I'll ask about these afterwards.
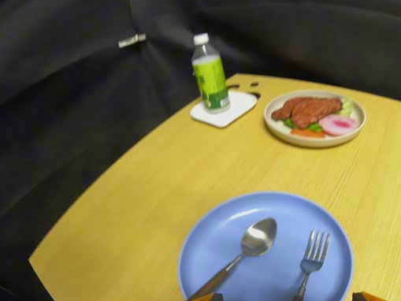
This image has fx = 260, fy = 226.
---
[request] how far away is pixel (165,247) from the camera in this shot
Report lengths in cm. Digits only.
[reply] 32.4
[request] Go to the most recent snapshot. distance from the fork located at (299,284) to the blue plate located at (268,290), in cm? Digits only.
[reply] 3.5
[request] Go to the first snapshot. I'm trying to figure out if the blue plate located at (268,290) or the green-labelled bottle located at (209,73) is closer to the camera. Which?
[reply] blue plate
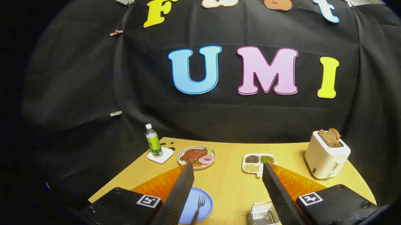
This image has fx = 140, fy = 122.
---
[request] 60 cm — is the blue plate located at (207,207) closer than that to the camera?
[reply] yes
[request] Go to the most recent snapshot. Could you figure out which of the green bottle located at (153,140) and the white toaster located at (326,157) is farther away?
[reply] green bottle
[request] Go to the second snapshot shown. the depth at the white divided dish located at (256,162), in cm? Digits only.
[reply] 57.5
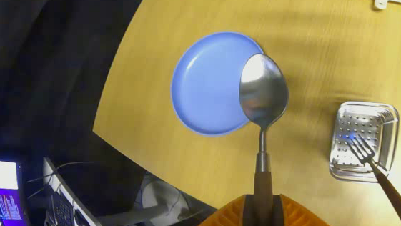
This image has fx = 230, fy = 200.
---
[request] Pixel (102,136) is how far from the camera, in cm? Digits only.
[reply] 63.8
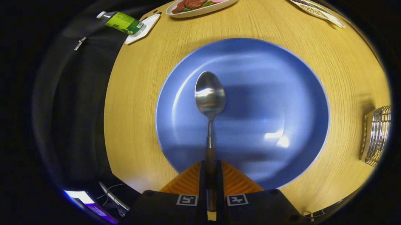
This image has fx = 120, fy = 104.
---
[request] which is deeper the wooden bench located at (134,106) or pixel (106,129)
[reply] pixel (106,129)
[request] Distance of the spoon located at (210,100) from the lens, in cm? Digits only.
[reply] 14.0
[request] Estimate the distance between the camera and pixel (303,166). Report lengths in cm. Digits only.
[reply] 8.4
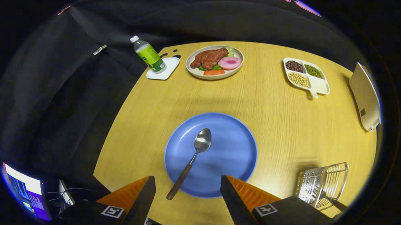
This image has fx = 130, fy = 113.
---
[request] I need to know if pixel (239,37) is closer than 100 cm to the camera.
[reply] yes
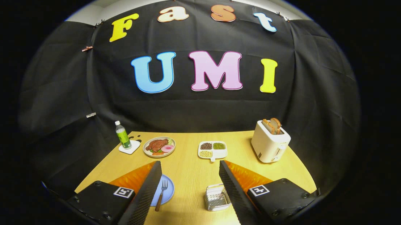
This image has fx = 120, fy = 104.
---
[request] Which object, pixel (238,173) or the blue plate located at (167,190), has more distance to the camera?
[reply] blue plate located at (167,190)
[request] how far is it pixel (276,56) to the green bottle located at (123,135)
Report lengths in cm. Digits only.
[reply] 120.8
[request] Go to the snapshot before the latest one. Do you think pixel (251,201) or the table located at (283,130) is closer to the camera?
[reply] pixel (251,201)
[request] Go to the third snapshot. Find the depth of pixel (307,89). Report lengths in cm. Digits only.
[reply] 33.0
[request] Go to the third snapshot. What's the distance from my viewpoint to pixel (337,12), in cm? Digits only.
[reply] 31.9
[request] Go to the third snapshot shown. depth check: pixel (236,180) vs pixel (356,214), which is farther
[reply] pixel (236,180)
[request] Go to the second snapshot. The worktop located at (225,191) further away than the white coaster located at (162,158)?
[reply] no
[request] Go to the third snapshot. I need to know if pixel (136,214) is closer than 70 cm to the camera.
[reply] no
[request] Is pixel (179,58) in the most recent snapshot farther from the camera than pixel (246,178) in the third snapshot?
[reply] yes
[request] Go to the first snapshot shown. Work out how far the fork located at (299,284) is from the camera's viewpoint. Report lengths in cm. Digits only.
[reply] 22.0
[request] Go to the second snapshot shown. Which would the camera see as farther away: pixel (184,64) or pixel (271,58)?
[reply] pixel (184,64)
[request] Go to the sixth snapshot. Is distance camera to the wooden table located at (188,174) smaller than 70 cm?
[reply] yes
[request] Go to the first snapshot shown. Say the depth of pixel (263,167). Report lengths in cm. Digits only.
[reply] 40.5
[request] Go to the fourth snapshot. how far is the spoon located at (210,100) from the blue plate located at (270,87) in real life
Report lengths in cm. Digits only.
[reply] 7.2
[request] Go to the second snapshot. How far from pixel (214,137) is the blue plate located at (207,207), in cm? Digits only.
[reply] 54.7
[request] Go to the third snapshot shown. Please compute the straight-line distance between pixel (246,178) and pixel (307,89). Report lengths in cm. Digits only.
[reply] 19.5
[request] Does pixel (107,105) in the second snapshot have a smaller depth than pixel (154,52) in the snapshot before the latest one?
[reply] no
